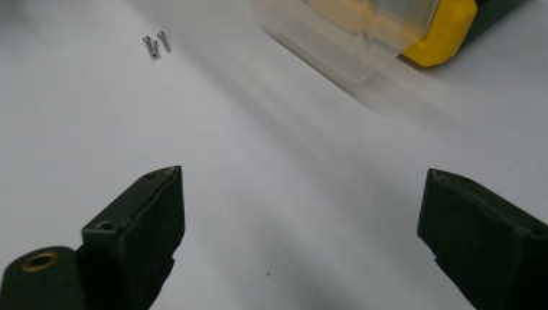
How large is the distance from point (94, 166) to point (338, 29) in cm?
18.6

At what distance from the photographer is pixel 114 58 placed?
0.275 m

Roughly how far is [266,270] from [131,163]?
0.383 feet

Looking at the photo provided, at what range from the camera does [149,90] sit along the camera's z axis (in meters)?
0.248

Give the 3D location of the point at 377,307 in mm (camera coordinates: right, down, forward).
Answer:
(50, 74, 149)

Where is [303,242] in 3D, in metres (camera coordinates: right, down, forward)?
(0.016, 0.048, 0.170)

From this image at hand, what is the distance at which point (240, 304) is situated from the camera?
0.513 feet

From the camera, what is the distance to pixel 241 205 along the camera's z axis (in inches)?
7.32

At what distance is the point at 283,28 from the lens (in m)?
0.253

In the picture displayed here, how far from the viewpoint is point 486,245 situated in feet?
0.233

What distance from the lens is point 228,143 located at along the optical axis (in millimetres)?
211

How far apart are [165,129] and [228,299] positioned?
0.126m

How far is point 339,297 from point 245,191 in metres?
0.079

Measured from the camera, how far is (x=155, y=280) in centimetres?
7.4

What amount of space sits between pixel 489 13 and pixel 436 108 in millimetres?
75

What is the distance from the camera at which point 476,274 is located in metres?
0.074

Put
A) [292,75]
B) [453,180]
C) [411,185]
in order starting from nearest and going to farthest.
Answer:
[453,180]
[411,185]
[292,75]

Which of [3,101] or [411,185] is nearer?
[411,185]

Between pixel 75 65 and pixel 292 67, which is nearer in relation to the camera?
pixel 292 67

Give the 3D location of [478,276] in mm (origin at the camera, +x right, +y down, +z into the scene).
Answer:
(48, 29, 73)

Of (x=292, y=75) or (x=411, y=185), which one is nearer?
(x=411, y=185)

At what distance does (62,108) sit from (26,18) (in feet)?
0.534

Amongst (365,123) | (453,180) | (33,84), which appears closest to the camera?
(453,180)
